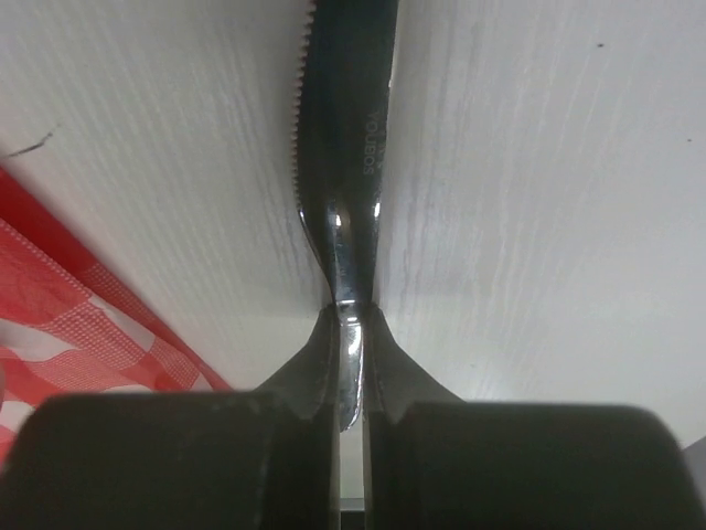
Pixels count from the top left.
Is the spot at pixel (517, 115) nearer to the point the photo was taken from than the spot at pixel (514, 307)?
[A] No
[B] Yes
Answer: B
I'd like the distance from the camera to the knife at (343, 133).
[A] 12 in
[B] 7 in
[C] 4 in
[D] 2 in
Answer: C
How far is the spot at pixel (431, 120) from me, looking through this camera? Give it in inches. Round it.
Answer: 4 in.
Taking depth into account, what's the distance between the knife at (343, 133) and the spot at pixel (514, 307)?
[A] 4 in
[B] 7 in
Answer: A
So how far away from us is the spot at pixel (157, 77) in this picture?
[A] 2 in
[B] 3 in
Answer: B
Report the depth value at the spot at pixel (312, 184).
[A] 4 in
[B] 8 in
[C] 18 in
Answer: A
